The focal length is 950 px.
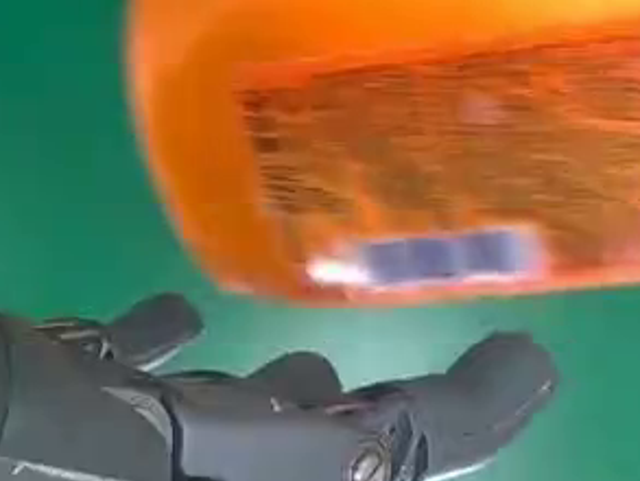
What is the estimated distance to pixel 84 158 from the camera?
0.27 meters

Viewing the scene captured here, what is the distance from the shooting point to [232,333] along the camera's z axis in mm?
330

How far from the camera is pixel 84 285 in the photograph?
12.77 inches

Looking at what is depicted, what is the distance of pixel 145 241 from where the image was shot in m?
0.30
